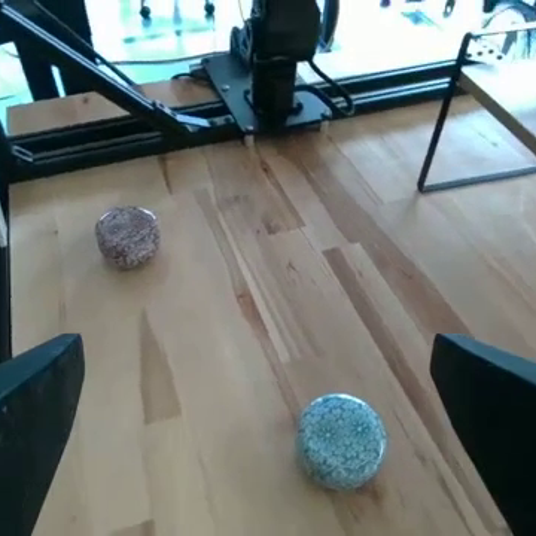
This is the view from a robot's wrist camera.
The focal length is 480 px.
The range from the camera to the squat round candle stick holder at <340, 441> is 336 mm.
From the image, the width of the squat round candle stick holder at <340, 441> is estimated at 60 mm.
